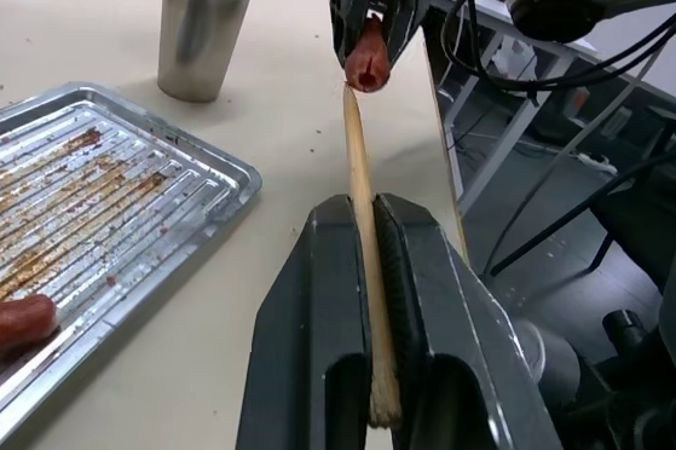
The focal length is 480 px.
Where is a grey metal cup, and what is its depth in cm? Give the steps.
Location: (203, 13)
Edges: (160, 21), (234, 45)
Apparent size = √((234 - 160)² + (45 - 21)²) = 78 px
Physical size ≈ 5.4 cm
Depth = focal length · physical size / apparent size = 480 · 5.4 / 78 = 33.2 cm
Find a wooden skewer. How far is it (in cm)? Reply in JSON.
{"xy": [383, 402], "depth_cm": 6.4}
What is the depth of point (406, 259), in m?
0.07
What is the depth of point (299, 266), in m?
0.07
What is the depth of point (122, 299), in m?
0.20
